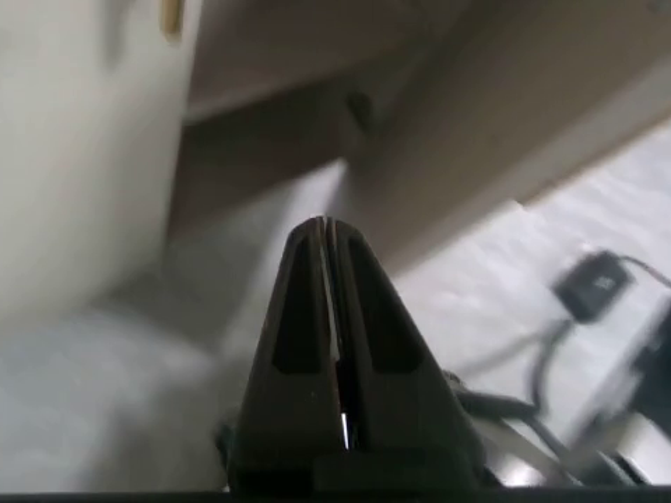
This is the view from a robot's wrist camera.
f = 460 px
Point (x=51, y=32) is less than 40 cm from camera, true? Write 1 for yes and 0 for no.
1

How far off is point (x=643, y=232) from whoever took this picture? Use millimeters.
1229 mm or so.

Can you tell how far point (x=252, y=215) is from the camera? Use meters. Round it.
Point (x=252, y=215) sits about 0.84 m away.

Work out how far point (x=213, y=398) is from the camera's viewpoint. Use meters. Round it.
0.71 m from the camera.

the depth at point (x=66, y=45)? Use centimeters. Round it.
The camera is 25 cm from point (x=66, y=45).

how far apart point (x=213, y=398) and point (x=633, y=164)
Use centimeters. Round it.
Around 123 cm, point to point.

